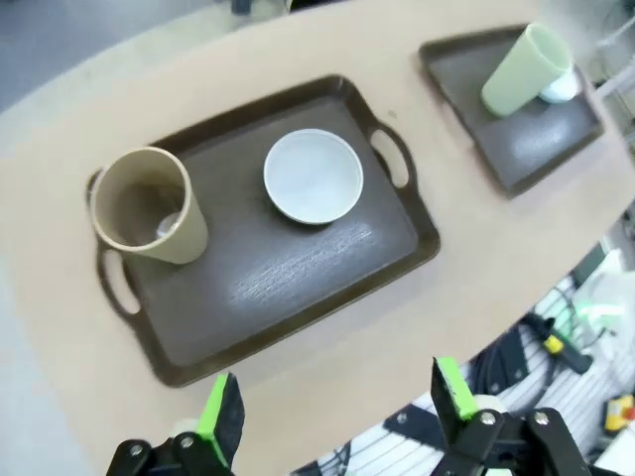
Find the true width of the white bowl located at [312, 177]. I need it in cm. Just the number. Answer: 11.6
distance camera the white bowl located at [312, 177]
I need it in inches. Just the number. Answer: 17.4
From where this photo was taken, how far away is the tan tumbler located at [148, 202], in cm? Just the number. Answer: 36.8
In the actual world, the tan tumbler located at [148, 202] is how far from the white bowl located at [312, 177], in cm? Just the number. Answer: 19.9
